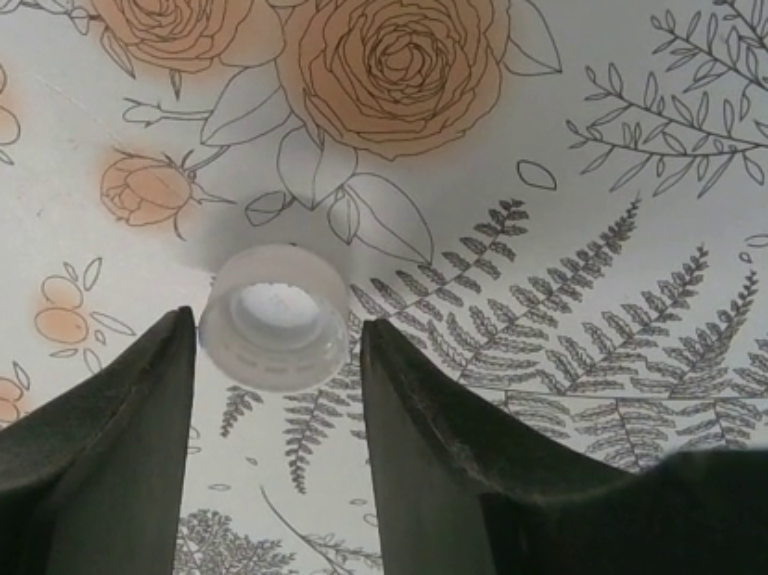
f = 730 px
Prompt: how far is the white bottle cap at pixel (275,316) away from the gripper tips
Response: 0.3 centimetres

